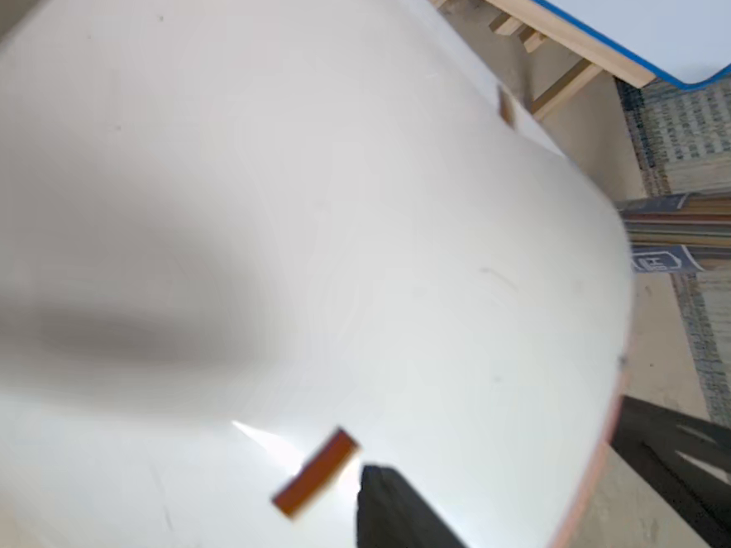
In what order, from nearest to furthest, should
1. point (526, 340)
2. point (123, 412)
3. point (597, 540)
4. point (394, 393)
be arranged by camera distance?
point (123, 412) → point (394, 393) → point (526, 340) → point (597, 540)

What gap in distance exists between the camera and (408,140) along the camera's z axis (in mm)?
138

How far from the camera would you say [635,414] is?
0.216 metres

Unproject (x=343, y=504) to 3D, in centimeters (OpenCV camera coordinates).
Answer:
(-0.6, 4.4, 12.7)

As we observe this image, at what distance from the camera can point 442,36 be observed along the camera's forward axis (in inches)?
6.20

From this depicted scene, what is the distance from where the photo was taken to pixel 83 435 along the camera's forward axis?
103 millimetres

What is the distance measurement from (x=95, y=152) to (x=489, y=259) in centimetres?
9.5

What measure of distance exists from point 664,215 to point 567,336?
0.504 m

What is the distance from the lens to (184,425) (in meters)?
0.110

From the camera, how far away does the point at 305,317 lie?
0.393 ft

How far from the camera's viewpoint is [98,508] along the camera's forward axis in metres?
0.111

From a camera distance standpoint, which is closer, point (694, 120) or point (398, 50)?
point (398, 50)

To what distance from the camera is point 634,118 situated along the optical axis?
0.780 meters

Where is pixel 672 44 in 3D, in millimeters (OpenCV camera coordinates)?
(246, -187, 554)

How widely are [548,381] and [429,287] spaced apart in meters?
0.037

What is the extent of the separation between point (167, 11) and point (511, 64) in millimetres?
538

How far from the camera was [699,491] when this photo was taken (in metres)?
0.214

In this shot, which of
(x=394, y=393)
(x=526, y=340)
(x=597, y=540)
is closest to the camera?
(x=394, y=393)

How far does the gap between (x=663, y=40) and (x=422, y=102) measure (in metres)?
0.486

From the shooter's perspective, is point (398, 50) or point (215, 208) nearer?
point (215, 208)

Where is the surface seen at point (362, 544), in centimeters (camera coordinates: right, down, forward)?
(-0.2, 4.3, 10.9)

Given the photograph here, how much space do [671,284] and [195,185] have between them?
2.349 ft

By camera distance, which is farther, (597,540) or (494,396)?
(597,540)
